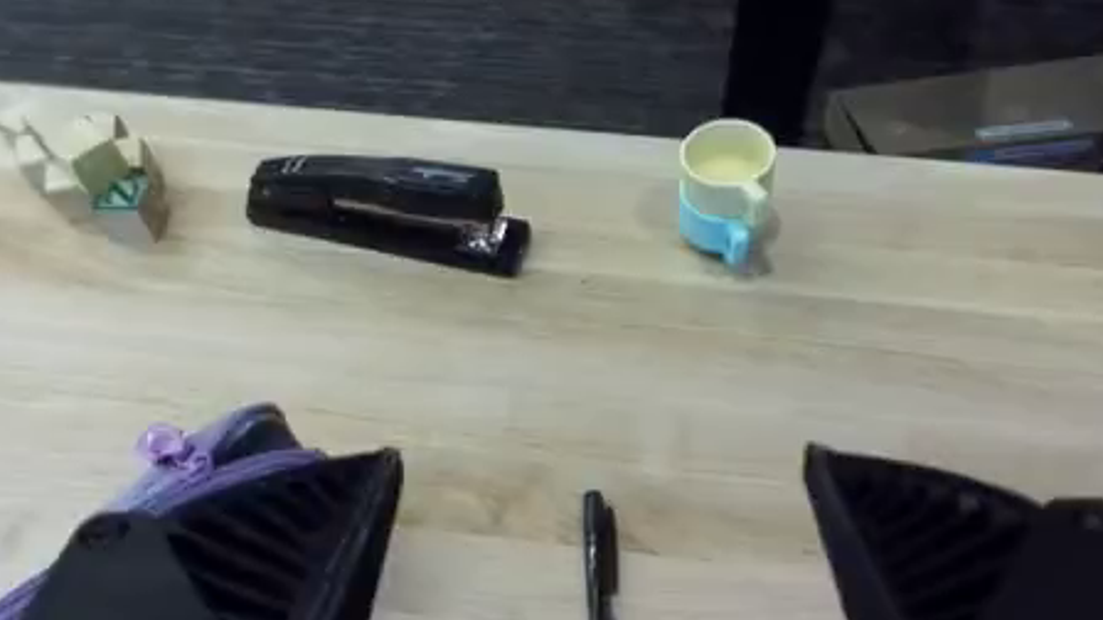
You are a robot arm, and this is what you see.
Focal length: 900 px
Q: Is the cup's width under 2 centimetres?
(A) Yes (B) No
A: B
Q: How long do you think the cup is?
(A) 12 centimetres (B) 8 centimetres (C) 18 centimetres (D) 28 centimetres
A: B
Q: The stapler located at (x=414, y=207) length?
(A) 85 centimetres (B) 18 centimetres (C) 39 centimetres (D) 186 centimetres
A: B
